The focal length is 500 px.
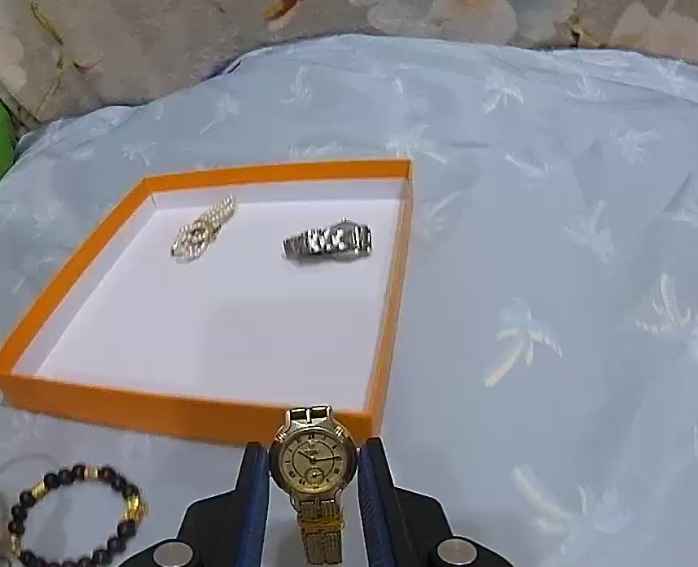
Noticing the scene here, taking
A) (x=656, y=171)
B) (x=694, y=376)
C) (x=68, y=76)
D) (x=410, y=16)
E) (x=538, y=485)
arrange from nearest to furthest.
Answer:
1. (x=538, y=485)
2. (x=694, y=376)
3. (x=656, y=171)
4. (x=410, y=16)
5. (x=68, y=76)

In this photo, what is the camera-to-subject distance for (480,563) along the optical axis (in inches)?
2.81

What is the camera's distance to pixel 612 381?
0.209m

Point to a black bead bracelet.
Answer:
[79,520]

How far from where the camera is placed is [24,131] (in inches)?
23.54

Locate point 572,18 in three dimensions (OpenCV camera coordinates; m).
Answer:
(0.230, -0.275, 0.430)

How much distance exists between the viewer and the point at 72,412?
0.722 feet

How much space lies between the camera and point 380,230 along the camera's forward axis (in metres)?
0.322

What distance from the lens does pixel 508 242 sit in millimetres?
296

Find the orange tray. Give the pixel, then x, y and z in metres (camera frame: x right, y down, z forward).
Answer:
[181,405], at (-0.068, 0.049, 0.193)

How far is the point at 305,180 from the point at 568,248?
18.3cm

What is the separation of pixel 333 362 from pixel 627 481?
0.146 m

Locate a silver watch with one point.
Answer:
(328, 239)

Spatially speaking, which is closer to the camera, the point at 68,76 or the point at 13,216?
the point at 13,216

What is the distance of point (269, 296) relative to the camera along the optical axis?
0.286m

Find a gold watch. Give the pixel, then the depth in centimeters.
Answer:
(313, 454), 11.3 centimeters

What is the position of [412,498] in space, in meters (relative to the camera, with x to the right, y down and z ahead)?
(0.013, 0.043, 0.095)

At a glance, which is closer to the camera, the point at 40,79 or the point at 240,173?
the point at 240,173

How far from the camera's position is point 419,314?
0.853 ft

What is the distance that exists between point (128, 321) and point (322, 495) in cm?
21.4

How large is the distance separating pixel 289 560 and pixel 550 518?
0.100 m
